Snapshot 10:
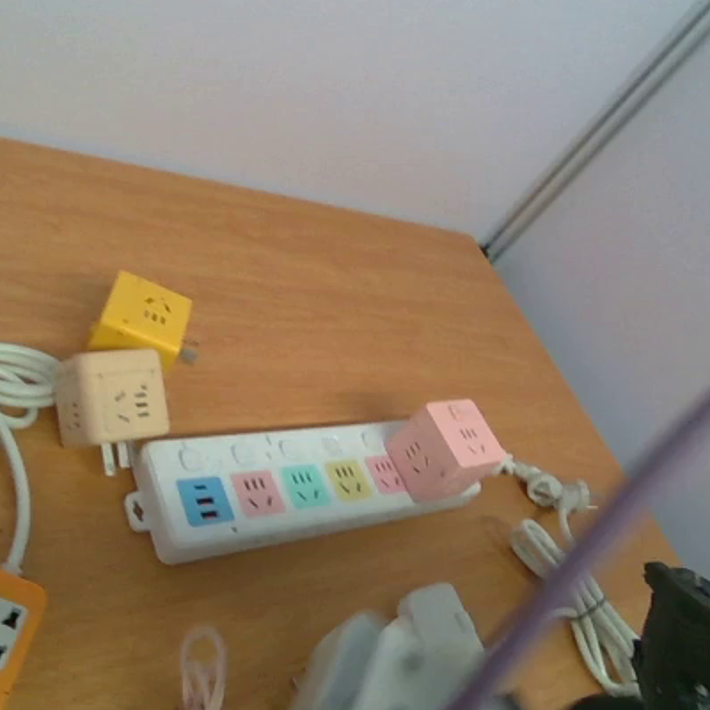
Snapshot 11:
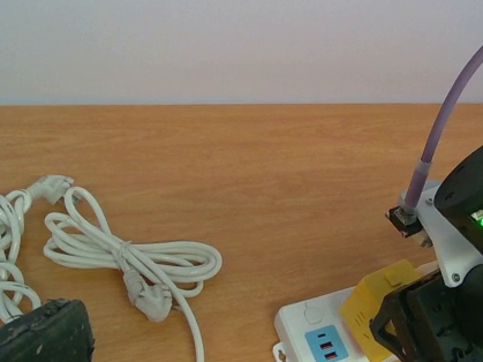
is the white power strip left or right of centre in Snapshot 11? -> right
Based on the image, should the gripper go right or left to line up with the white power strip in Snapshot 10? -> left
